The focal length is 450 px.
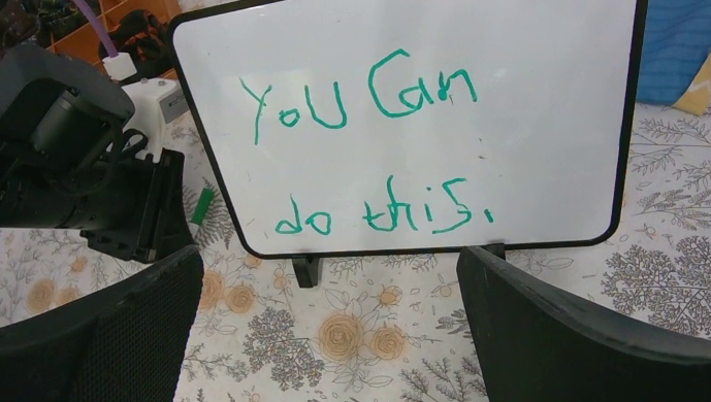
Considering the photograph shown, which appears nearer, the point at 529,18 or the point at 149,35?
the point at 529,18

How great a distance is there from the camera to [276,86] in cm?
31.1

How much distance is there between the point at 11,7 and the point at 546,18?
2.333 ft

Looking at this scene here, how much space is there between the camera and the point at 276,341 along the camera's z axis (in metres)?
0.40

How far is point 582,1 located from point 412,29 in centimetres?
9.5

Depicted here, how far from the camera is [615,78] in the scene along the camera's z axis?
0.897ft

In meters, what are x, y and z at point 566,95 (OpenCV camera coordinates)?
(0.131, -0.066, 0.283)

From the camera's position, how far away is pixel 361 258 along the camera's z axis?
40.5 cm

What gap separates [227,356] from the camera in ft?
1.32

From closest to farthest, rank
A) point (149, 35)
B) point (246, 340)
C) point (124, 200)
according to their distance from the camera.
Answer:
point (124, 200) → point (246, 340) → point (149, 35)

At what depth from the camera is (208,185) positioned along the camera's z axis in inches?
19.02

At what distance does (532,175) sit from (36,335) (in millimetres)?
303

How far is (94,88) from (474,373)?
1.087 feet

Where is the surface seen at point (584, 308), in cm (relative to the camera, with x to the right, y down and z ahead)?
(4.9, 2.3, 9.7)

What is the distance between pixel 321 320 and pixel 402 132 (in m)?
0.18

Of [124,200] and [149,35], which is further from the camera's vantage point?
[149,35]

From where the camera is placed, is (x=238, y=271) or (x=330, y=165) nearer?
(x=330, y=165)

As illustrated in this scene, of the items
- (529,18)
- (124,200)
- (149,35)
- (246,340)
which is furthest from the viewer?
(149,35)

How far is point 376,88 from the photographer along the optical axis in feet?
0.98

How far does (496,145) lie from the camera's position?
30.7cm

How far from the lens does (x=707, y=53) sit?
14.48 inches

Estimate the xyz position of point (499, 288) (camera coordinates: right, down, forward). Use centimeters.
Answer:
(3.7, 2.2, 11.6)

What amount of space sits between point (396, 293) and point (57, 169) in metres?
0.27
